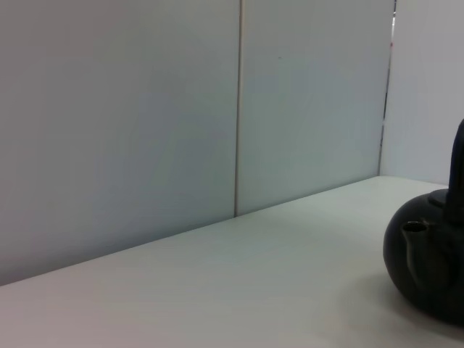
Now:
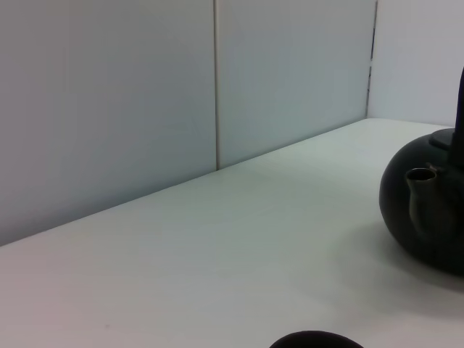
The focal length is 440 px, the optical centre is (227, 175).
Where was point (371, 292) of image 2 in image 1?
[372, 336]
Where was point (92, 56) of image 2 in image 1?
[130, 111]
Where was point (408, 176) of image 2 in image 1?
[404, 228]
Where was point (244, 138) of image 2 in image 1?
[260, 189]
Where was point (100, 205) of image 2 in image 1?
[125, 244]
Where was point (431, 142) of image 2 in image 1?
[430, 200]
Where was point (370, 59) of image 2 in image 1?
[383, 119]
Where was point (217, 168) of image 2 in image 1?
[235, 215]
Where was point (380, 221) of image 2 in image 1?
[385, 272]
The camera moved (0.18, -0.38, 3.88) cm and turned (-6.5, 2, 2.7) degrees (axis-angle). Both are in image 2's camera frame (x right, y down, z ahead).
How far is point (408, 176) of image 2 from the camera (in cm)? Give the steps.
Match in image 1: (404, 228)
Lens distortion: small
Without the rotation = (404, 228) rotated by (6.5, -2, -2.7) degrees = (386, 170)
Shift in x = 386 − 408 = -22 px
Pixels from centre = 386 − 227 = 159 px
Depth = (focal length × move right − pixels from centre × move ahead) ÷ shift = (440 × 0.18 − 159 × 3.88) ÷ (-22) = (79.2 − 616.92) ÷ (-22) = -537.72 ÷ (-22) = 24.4 cm
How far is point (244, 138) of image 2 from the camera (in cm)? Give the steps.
Match in image 1: (260, 189)
Lens distortion: small
Without the rotation = (260, 189) rotated by (6.5, -2, -2.7) degrees = (244, 138)
Shift in x = 244 − 244 = 0 px, too small to triangulate
Depth ≈ 57.2 cm
